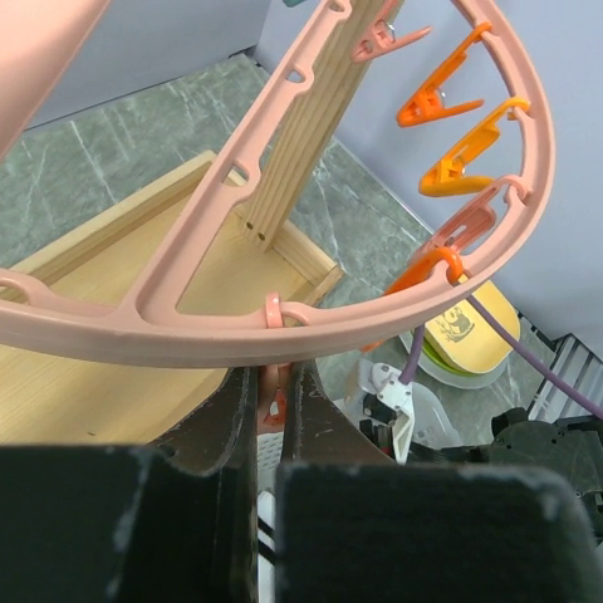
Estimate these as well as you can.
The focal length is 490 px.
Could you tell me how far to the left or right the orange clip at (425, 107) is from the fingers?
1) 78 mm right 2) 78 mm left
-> 1
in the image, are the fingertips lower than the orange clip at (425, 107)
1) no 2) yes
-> 2
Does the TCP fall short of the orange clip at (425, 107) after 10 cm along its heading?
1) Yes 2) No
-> 1
